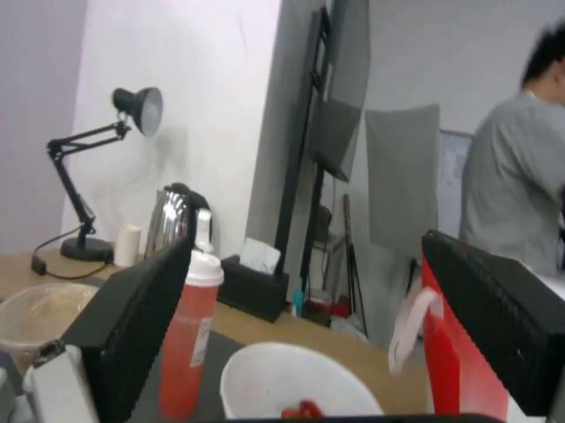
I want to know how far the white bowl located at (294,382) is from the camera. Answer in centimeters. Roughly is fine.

51

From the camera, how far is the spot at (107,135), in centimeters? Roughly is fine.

116

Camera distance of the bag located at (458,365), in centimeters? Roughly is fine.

36

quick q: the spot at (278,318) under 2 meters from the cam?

yes

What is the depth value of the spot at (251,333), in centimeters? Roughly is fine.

76

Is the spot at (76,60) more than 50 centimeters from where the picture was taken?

yes

